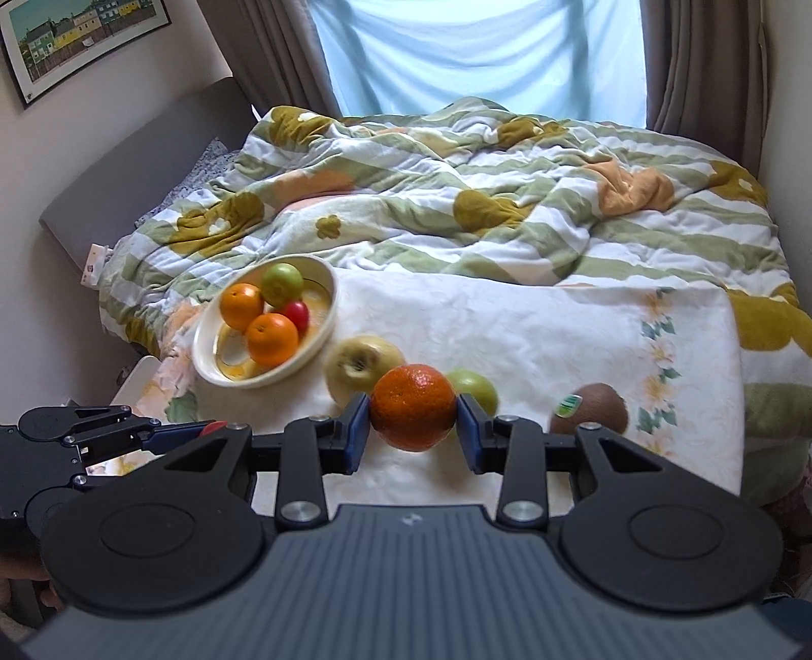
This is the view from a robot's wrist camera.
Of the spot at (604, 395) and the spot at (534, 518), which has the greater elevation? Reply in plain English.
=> The spot at (534, 518) is higher.
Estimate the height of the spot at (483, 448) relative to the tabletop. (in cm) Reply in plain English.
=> It's 18.4 cm up.
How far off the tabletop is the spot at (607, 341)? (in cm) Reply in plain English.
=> Its height is 0.0 cm.
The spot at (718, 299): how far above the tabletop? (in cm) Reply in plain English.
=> It's 1.6 cm up.
